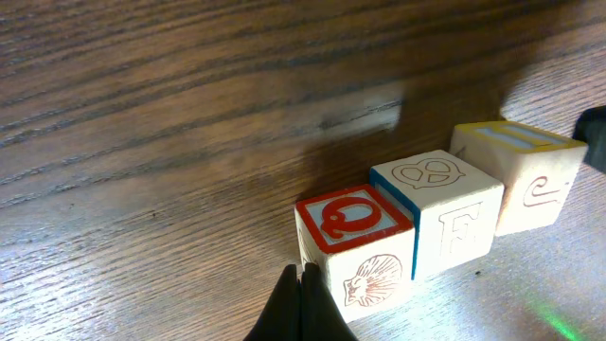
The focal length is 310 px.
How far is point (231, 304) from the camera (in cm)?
12.0
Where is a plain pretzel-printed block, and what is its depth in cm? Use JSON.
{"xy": [356, 232], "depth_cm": 9.1}
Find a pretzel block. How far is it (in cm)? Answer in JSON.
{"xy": [440, 190], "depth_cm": 9.5}
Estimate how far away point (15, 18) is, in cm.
6.8
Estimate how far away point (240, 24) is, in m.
0.082
